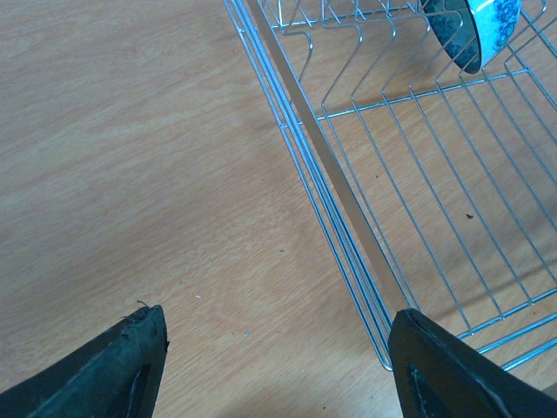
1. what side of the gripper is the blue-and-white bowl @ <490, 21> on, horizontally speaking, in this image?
right
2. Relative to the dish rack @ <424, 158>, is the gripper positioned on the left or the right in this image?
left
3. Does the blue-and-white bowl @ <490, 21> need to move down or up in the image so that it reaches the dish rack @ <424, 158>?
down
